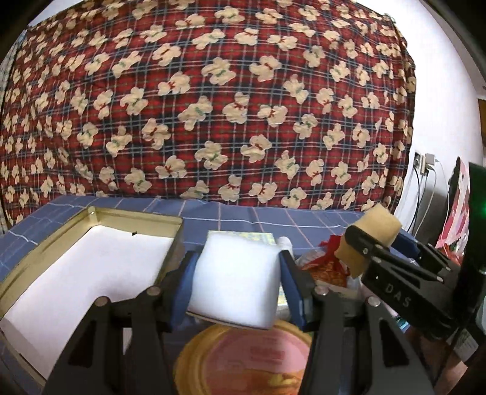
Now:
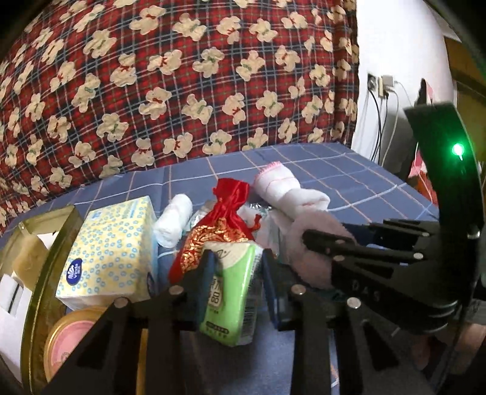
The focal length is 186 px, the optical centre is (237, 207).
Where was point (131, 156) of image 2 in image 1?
[219, 188]
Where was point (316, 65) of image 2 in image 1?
[379, 144]
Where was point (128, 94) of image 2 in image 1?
[235, 132]
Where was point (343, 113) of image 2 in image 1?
[392, 189]
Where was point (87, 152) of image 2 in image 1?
[178, 169]
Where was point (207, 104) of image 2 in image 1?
[296, 162]
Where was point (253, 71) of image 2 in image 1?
[335, 143]
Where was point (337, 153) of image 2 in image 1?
hidden
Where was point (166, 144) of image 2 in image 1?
[253, 187]
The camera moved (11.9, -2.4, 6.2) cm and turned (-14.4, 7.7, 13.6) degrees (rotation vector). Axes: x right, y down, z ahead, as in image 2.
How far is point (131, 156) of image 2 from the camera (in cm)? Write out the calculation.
In image 1: (219, 188)
Lens distortion: too large to triangulate
Depth by eye ≈ 37.5 cm
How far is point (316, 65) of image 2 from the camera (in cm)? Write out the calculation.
In image 1: (379, 144)
Lens distortion: too large to triangulate
Depth by eye ≈ 38.3 cm
